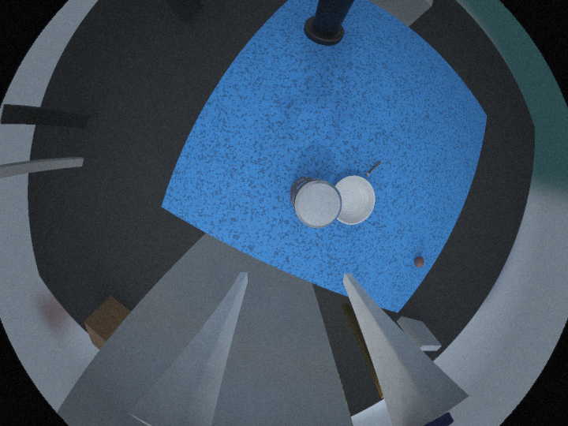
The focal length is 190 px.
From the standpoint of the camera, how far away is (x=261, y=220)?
374 millimetres

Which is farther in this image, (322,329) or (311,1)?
(322,329)

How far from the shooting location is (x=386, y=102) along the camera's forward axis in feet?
1.060

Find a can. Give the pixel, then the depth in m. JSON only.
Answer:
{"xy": [315, 201], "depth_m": 0.245}

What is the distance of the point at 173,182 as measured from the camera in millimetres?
349

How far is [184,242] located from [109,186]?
97.8 centimetres

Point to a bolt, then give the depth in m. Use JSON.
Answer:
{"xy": [372, 169], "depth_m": 0.351}

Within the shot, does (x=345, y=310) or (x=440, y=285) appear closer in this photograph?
(x=345, y=310)

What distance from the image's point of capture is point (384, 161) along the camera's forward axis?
1.163ft

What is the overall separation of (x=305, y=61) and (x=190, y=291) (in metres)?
0.776

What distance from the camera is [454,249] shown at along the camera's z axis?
1501mm

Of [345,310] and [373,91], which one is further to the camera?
[345,310]

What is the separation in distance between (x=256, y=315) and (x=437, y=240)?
0.686m

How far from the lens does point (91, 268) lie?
140.4 centimetres

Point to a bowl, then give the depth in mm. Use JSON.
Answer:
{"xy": [355, 199], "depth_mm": 368}

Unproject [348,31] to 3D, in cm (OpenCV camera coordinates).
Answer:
(15.1, -42.6, 27.7)

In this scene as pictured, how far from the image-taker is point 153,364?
27.6 centimetres

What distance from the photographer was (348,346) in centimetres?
172.6

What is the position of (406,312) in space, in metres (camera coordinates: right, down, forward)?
(1.427, 1.152, 1.654)

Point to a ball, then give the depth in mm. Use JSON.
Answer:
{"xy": [419, 261], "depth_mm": 391}

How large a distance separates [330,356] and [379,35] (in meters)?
1.081
